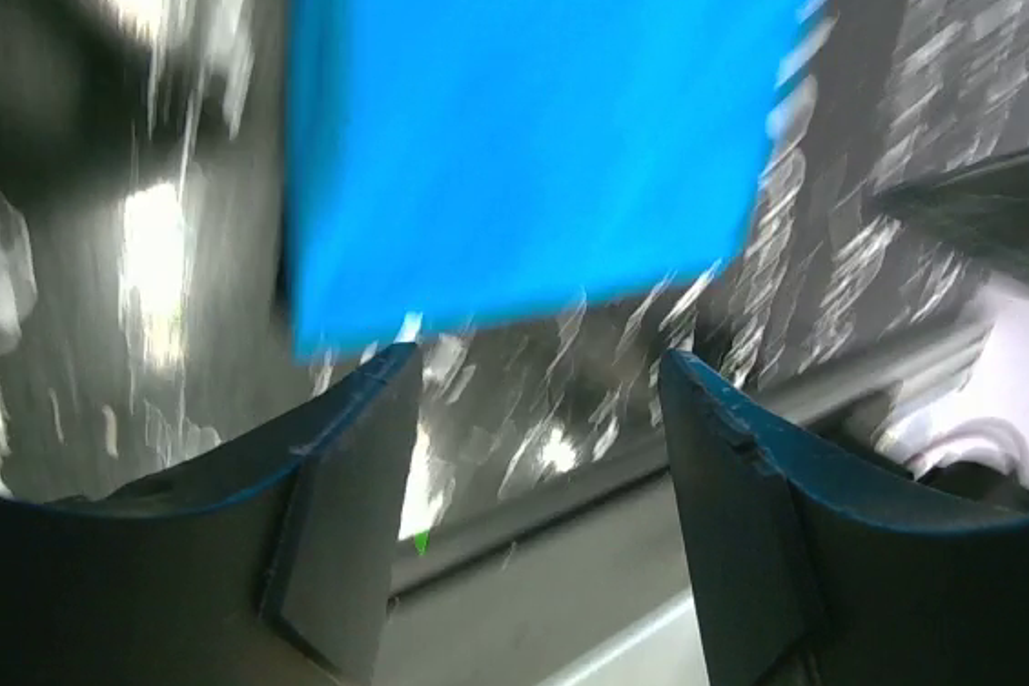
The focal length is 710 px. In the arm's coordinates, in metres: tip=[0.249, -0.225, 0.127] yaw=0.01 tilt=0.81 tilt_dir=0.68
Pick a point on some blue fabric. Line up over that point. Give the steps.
Blue fabric: at (543, 26)
Going straight down, the gripper lands at: (337, 242)
Error right in the image ≈ 0.077 m
Error up in the image ≈ 0.061 m
Image right, in the arm's axes = (cos(yaw), sin(yaw)) = (cos(0.01), sin(0.01)) = (1.000, 0.010)
Image up, in the arm's axes = (-sin(yaw), cos(yaw)) = (-0.010, 1.000)
Move = error right · image right + error up · image up = 0.077 · (1.000, 0.010) + 0.061 · (-0.010, 1.000) = (0.076, 0.062) m
Target = tip + move = (0.249, -0.225) + (0.076, 0.062) = (0.325, -0.163) m
Length of the move = √(0.076² + 0.062²) = 0.098 m
Already lined up (within 0.02 m)? 0.098 ≥ 0.02, so no
